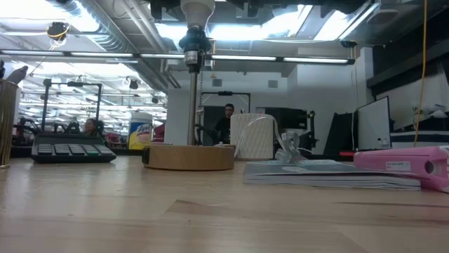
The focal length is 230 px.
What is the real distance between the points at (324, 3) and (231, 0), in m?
0.158
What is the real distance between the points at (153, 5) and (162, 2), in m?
0.024
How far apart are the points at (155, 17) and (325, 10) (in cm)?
31.5
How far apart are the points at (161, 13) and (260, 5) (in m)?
0.188
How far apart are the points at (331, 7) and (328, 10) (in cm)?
0.6
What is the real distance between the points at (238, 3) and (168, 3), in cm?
12.6
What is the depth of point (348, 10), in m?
0.396
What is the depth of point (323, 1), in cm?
38.1
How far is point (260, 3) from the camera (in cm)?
39.9
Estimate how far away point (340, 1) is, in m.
0.387
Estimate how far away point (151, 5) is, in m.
0.426
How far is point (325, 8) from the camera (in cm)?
37.3
